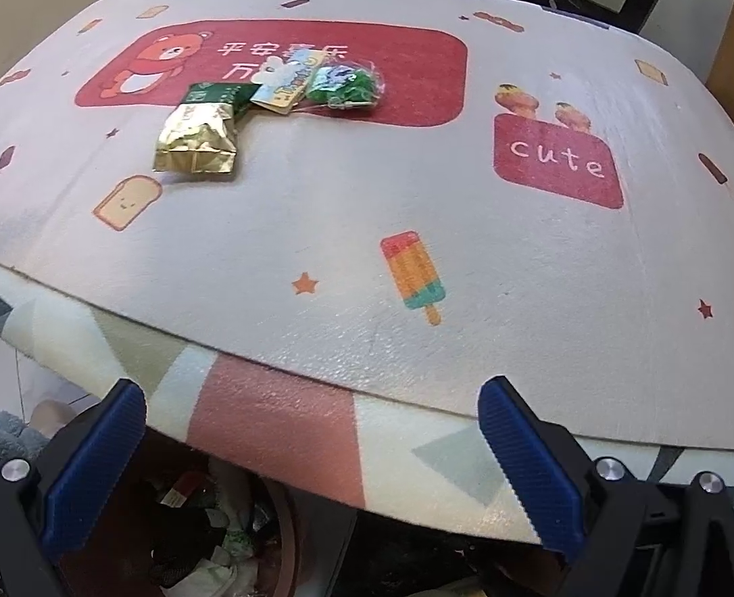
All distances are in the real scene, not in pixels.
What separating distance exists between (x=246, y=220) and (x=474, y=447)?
0.17 meters

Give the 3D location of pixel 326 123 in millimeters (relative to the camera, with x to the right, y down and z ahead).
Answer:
(-26, -120, 269)

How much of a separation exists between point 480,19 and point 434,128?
0.23 metres

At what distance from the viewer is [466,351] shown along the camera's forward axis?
7.31 inches

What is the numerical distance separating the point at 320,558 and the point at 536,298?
49.3cm

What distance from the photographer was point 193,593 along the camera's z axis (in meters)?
0.35

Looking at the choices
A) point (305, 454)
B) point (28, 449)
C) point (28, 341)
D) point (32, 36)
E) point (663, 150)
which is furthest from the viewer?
point (32, 36)

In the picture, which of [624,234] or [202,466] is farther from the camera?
[202,466]

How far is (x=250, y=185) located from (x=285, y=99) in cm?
7.7

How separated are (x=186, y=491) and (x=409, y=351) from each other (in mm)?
388

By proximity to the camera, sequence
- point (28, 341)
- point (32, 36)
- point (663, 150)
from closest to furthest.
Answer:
point (28, 341), point (663, 150), point (32, 36)

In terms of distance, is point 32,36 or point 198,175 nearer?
point 198,175

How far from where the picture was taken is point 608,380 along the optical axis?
0.18 metres

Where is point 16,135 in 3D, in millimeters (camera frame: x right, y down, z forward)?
(-356, -164, 289)

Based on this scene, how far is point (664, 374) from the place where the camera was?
0.573 ft

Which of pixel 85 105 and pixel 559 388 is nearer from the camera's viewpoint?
pixel 559 388

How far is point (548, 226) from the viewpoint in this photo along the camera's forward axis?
0.22 m

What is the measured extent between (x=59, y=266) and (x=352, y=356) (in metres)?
0.19

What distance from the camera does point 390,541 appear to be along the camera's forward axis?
0.56 m

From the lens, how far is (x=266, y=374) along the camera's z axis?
0.598 ft

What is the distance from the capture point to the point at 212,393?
17.9 centimetres

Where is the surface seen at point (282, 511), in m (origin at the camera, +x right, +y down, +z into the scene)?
(-0.060, 0.166, 0.287)

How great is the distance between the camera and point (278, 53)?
0.33 meters
